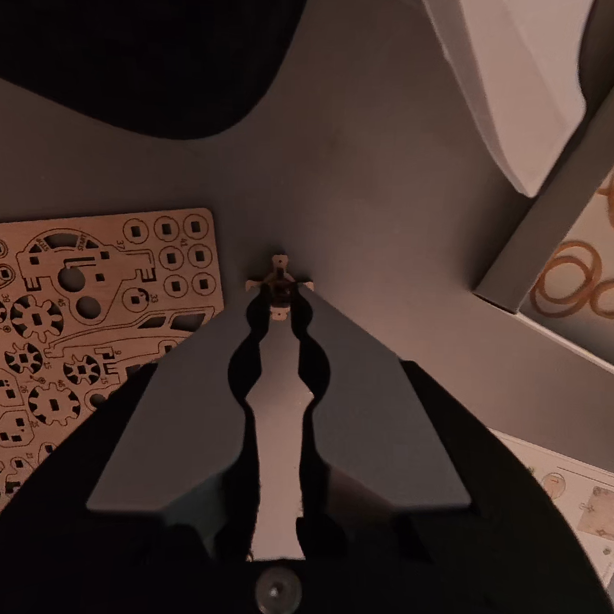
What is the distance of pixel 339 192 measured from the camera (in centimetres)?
16.5

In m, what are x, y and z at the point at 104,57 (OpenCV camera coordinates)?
(-0.068, -0.083, 0.129)

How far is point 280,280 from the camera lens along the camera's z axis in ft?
0.541

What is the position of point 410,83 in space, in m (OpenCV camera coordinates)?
(0.040, -0.086, 0.156)

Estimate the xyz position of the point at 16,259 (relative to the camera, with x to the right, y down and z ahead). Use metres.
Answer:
(-0.122, -0.020, 0.156)

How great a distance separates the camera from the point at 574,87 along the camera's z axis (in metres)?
0.082

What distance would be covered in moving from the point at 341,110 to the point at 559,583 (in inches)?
6.11

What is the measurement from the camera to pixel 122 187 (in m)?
0.155

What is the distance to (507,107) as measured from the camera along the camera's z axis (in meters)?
0.086

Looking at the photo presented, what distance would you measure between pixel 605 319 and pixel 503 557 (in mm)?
176

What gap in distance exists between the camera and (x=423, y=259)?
6.94 inches

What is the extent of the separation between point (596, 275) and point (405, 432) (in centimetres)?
15.7

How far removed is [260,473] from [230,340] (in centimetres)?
12.4

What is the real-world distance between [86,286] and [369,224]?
0.125 meters

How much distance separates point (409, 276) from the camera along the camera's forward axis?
0.584 feet

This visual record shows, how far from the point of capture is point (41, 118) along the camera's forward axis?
0.145 metres

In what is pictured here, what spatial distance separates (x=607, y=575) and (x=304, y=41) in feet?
1.032

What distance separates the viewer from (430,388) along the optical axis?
8.9 cm
